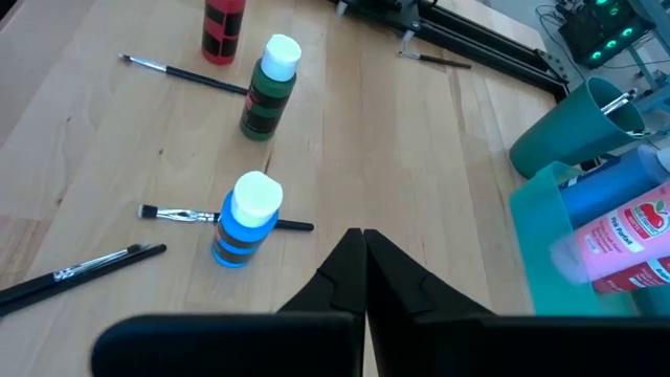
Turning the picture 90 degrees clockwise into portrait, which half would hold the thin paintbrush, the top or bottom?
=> Top
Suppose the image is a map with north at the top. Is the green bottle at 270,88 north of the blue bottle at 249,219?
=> Yes
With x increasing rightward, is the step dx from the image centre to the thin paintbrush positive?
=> No
